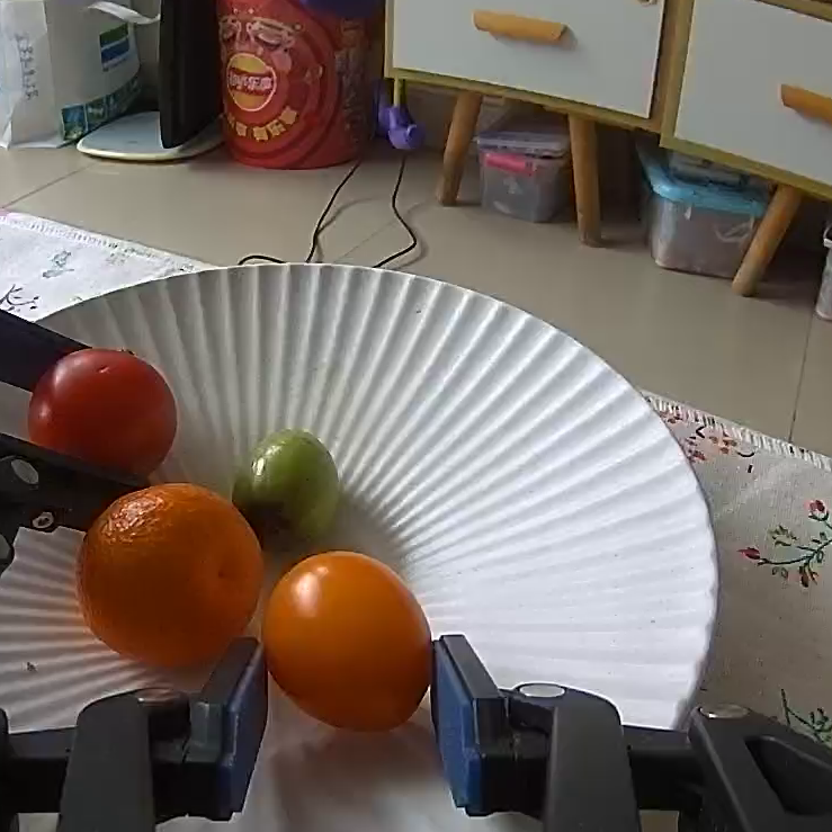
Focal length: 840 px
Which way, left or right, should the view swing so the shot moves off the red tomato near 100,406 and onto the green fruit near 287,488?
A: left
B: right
B
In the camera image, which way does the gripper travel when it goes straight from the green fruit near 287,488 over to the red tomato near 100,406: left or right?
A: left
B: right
A
